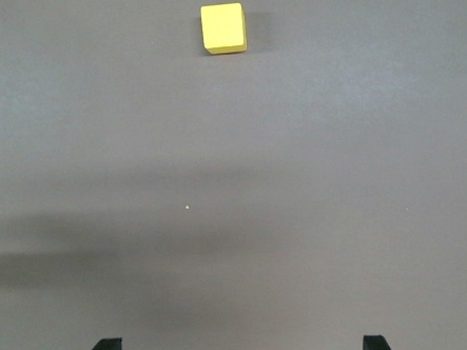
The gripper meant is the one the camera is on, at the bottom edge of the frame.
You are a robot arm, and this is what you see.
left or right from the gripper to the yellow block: Left.
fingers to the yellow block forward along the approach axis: 359 mm.
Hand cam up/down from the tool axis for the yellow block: Up.
